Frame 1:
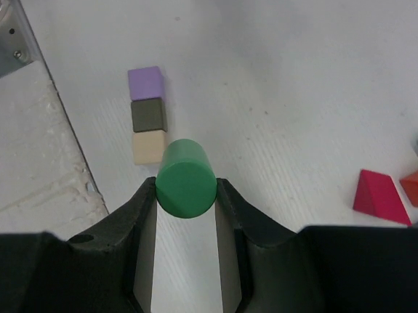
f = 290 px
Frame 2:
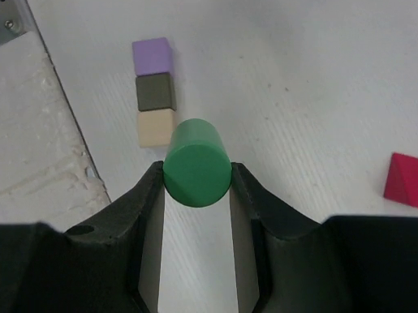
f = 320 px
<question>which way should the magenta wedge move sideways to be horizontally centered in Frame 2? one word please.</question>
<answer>left</answer>
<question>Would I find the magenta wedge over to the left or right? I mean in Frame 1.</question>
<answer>right</answer>
